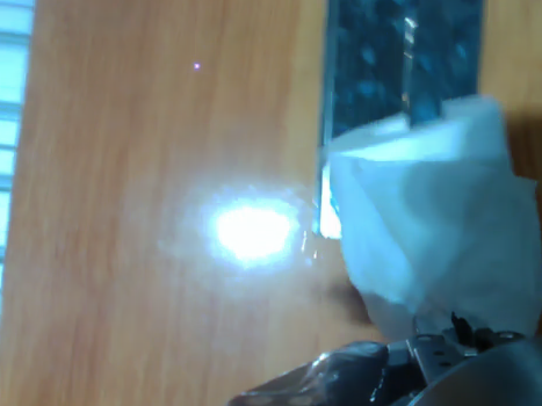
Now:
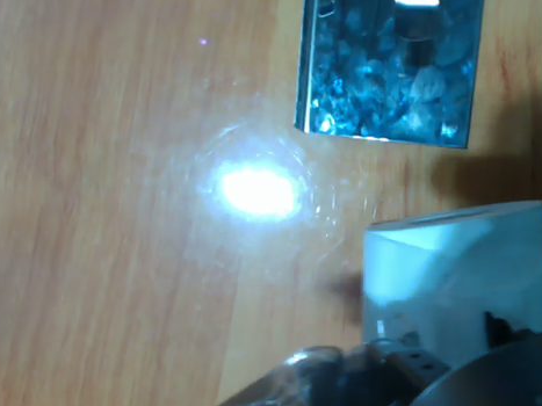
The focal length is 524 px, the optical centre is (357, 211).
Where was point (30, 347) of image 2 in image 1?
out of view
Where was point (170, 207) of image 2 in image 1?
[198, 305]
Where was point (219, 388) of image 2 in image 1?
out of view
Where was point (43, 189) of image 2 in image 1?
[80, 300]
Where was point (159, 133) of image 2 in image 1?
[184, 239]
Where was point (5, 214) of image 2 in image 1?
[44, 325]
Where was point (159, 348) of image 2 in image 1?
out of view
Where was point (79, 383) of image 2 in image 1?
out of view
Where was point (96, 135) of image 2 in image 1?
[127, 245]
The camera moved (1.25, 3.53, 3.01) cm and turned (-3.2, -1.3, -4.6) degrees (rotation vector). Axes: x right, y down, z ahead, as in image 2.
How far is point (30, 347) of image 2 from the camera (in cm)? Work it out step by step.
Match in image 1: out of view, so can't triangulate
Depth by eye ≈ 30.7 cm
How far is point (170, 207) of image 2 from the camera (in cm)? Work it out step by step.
Match in image 1: (198, 305)
Lens distortion: small
Without the rotation = (198, 305) rotated by (3.2, 1.3, 4.6) degrees = (206, 262)
Disparity in y = 262 − 207 = 55 px
Pixels from centre = 262 − 211 = 51 px
Depth = (focal length × move down − pixels from centre × move ahead) ÷ disparity = (524 × 3.53 − 51 × 3.01) ÷ 55 = (1849.72 − 153.51) ÷ 55 = 1696.21 ÷ 55 = 30.8 cm
